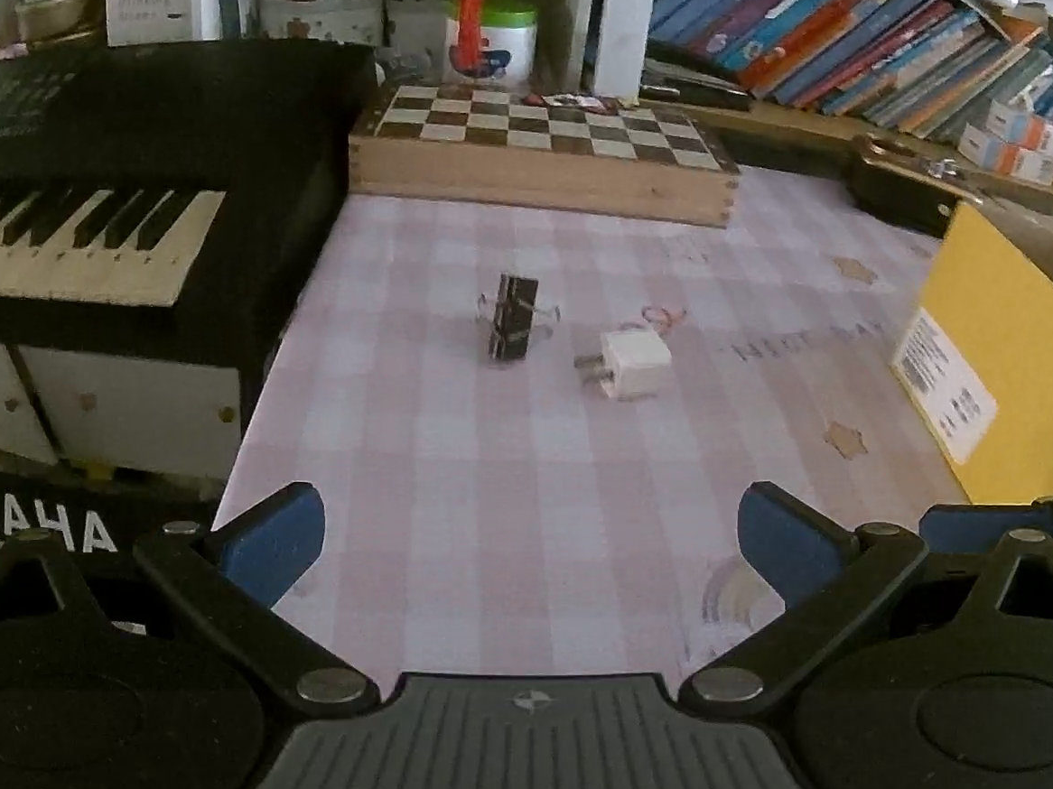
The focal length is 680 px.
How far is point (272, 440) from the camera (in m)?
0.286
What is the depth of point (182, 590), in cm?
7.3
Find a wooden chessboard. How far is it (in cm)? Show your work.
Position in the image: (596, 154)
Edge pixels: (352, 132), (736, 169)
Size in the image = sqrt((736 - 352)^2 + (169 - 132)^2) = 386 px
True size: about 28.2 cm
Depth = focal length * true size / size in the image = 680 * 28.2 / 386 = 49.7 cm
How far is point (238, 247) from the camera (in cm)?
37.6
